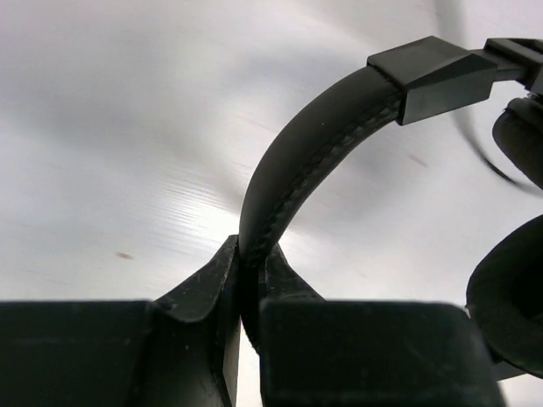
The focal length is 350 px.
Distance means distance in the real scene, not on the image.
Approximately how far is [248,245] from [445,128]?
0.24 m

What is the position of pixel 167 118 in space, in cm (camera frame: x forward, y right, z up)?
(21.7, -6.6, 5.4)

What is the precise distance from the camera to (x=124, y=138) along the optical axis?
0.703 ft

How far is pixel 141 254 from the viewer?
24.2cm

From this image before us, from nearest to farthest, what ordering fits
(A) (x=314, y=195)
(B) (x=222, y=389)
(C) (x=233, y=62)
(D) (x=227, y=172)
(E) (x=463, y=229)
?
1. (B) (x=222, y=389)
2. (C) (x=233, y=62)
3. (D) (x=227, y=172)
4. (A) (x=314, y=195)
5. (E) (x=463, y=229)

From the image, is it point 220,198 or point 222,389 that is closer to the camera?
point 222,389

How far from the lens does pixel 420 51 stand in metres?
0.09

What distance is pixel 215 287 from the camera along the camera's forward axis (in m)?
0.09

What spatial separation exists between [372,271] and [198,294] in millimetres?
249

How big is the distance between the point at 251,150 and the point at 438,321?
214 millimetres

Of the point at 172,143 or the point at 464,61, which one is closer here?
the point at 464,61

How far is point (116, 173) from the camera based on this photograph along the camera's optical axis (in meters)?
0.22

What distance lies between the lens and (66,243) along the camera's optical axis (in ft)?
0.74

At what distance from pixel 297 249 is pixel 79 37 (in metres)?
0.20

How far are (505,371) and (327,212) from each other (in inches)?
5.83

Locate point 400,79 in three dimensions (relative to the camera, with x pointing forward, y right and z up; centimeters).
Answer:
(8.6, 3.2, 3.1)

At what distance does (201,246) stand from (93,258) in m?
0.07

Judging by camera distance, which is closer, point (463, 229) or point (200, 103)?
point (200, 103)

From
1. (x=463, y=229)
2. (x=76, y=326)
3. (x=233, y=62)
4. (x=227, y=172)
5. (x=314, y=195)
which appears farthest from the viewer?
(x=463, y=229)

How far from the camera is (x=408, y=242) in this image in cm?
30.4

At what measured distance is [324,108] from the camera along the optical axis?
0.10 meters

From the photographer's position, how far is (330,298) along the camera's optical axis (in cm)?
30.1

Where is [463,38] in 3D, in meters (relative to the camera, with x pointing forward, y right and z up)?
(0.254, 0.142, 0.122)
